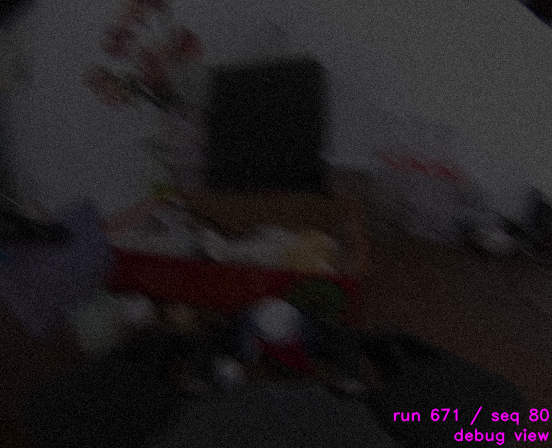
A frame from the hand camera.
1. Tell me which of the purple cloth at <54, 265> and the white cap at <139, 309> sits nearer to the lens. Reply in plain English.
The purple cloth is nearer the lens.
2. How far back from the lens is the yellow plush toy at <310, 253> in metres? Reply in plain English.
It's about 0.277 metres away.
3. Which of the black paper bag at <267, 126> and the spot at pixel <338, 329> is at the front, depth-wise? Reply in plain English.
The spot at pixel <338, 329> sits closer.
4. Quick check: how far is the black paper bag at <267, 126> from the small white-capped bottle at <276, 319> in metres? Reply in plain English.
Estimated: 0.455 metres.
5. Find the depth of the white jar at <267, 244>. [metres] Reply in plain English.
It's about 0.309 metres away.
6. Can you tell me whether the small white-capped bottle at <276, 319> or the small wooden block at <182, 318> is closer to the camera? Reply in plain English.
The small white-capped bottle, by the look of it.
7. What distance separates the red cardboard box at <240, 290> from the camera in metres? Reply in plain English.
Looks like 0.244 metres.
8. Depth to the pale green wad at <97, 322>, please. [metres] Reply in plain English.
0.186 metres or so.
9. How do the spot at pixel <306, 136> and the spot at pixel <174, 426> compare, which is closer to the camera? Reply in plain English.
The spot at pixel <174, 426>, I think.
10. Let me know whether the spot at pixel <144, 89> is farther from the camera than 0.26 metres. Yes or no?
Yes
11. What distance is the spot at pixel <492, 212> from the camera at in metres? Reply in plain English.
I'd estimate 0.466 metres.
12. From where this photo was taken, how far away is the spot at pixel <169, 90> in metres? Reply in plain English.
The depth is 0.513 metres.
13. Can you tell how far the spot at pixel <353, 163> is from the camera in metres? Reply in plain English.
It's about 0.464 metres away.
